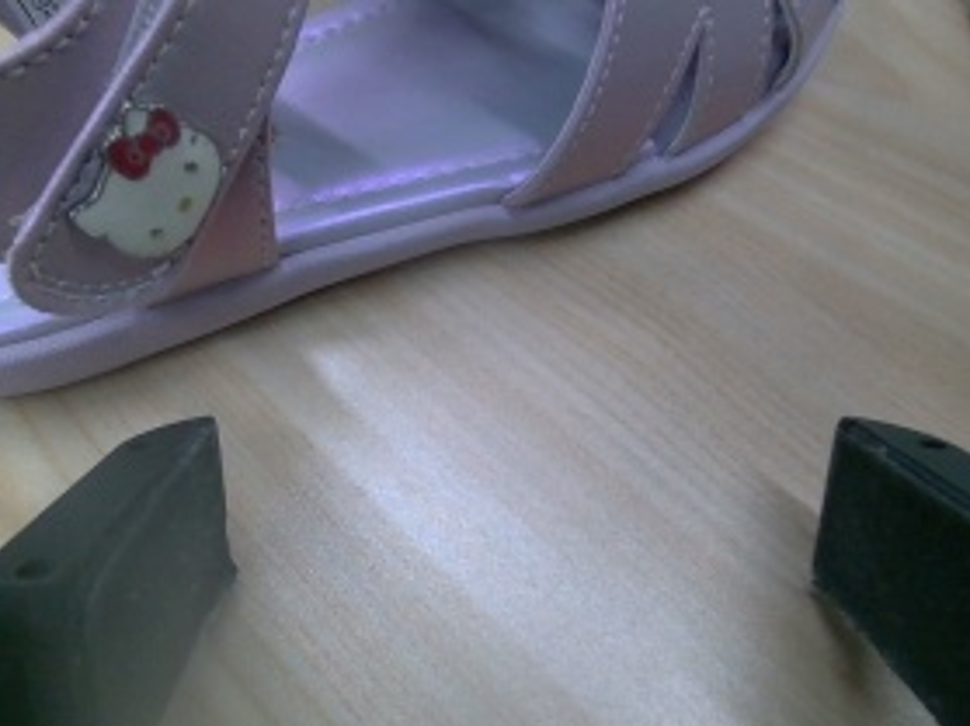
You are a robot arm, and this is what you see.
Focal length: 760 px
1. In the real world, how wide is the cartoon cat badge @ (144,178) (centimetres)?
around 1.2 centimeters
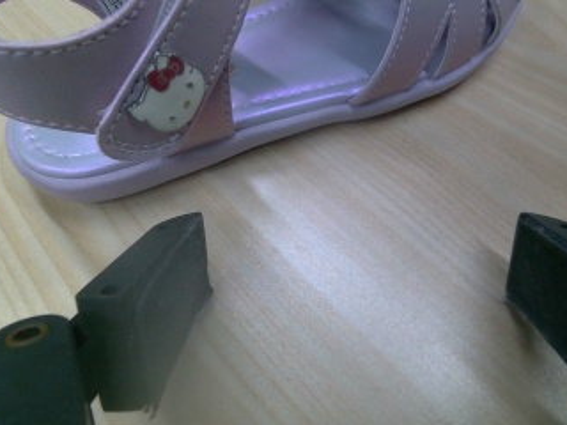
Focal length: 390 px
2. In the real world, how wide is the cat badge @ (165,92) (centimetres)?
around 1.1 centimeters
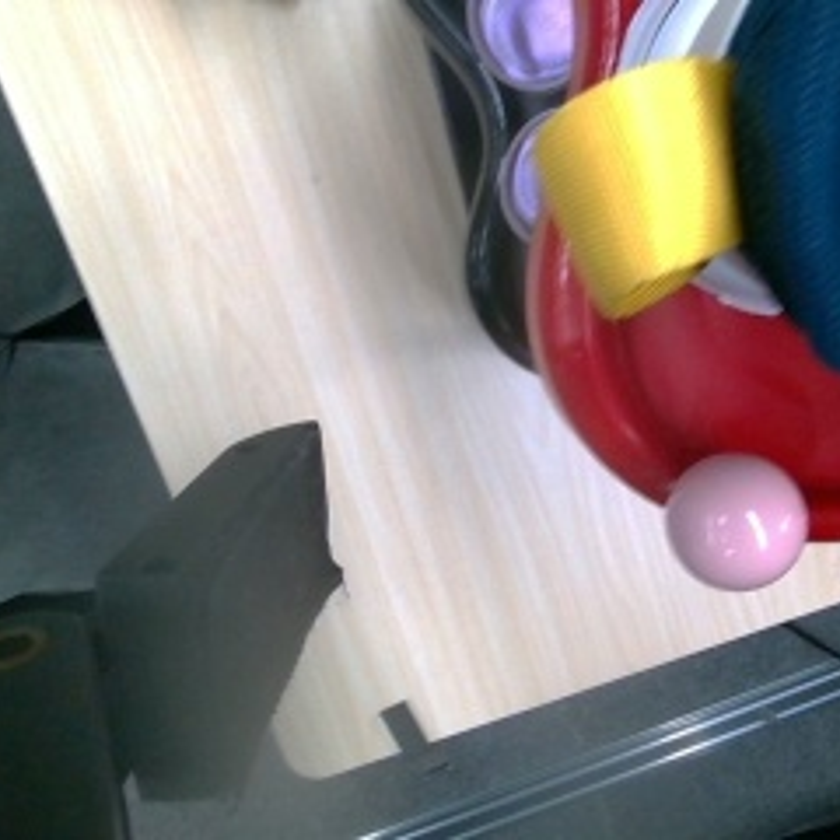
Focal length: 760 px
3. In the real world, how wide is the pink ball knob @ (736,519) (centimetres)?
around 3.0 centimeters
